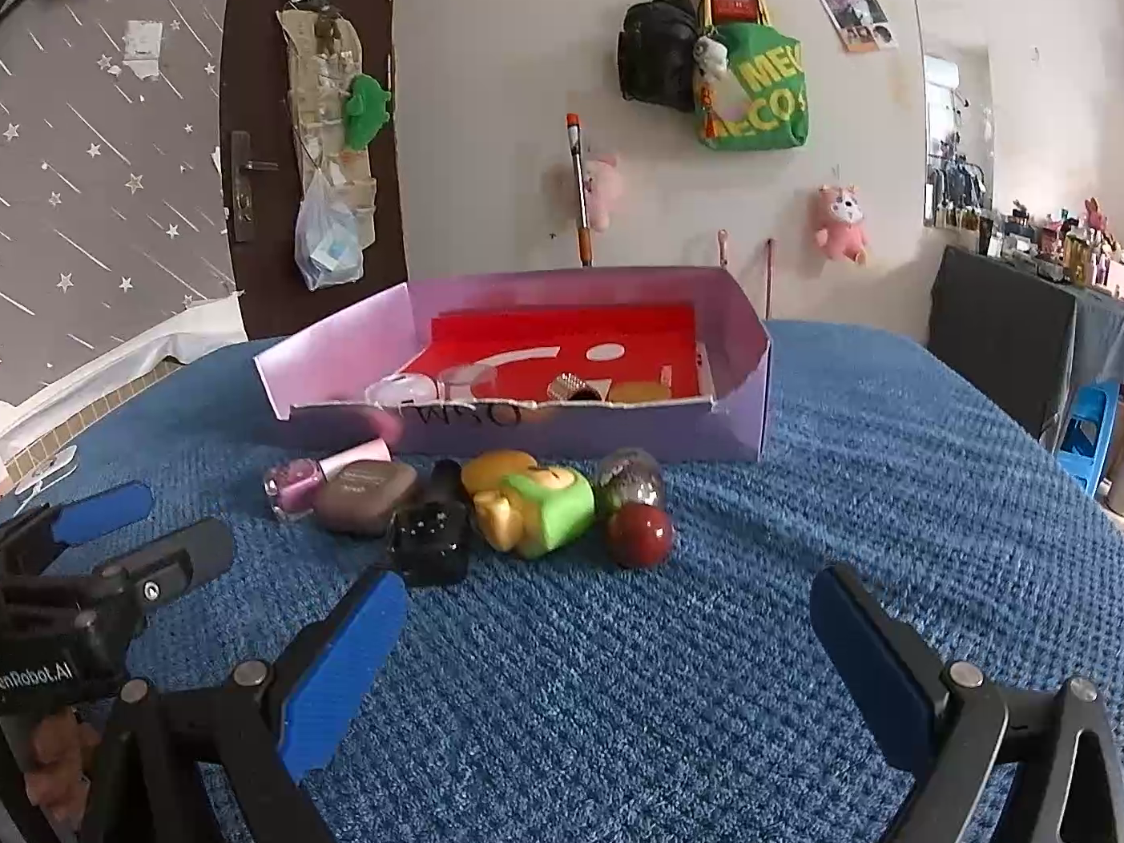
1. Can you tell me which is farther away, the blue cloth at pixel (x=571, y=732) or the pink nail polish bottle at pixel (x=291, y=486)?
The pink nail polish bottle.
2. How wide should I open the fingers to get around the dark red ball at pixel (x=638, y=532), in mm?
26 mm.
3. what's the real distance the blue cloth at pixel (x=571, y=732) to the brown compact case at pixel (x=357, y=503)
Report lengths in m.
0.145 m.
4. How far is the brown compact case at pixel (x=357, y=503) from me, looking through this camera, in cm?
20.8 cm.
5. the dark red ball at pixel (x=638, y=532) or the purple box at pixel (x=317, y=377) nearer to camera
The dark red ball.
